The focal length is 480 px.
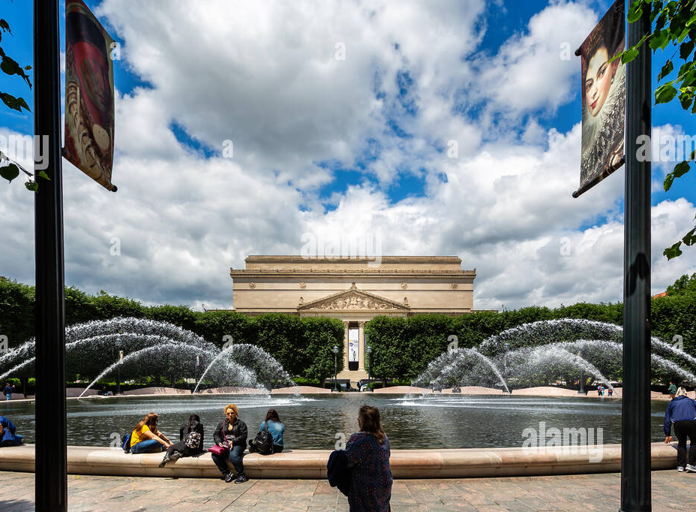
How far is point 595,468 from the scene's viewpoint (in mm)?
8326

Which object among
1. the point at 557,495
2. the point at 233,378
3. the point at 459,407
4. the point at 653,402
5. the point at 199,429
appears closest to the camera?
the point at 557,495

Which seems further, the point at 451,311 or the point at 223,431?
the point at 451,311

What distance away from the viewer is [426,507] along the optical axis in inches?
254

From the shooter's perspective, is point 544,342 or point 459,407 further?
point 544,342

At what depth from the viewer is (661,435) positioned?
13427mm

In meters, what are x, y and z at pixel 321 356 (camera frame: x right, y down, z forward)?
(-2.44, 9.23, 42.98)

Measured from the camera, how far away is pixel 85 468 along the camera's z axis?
8171 mm

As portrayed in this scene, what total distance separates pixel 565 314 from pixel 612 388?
1028cm

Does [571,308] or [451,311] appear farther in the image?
[451,311]

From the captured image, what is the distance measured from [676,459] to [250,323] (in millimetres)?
37321

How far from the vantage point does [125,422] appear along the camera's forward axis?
53.1 ft

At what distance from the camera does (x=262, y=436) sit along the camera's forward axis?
8516mm

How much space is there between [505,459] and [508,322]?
1496 inches

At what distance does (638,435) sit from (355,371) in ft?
190

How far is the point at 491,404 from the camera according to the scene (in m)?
24.4

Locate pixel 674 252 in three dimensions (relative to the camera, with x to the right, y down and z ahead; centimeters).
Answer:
(289, -2, 430)

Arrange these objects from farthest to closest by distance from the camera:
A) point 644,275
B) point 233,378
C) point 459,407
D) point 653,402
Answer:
point 233,378
point 653,402
point 459,407
point 644,275

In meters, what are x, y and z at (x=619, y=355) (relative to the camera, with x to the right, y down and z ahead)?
(22.07, 8.16, 38.87)

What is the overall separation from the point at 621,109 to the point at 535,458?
235 inches

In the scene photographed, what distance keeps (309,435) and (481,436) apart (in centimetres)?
485

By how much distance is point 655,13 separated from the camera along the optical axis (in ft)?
13.4

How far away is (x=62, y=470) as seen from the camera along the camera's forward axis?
12.7 ft
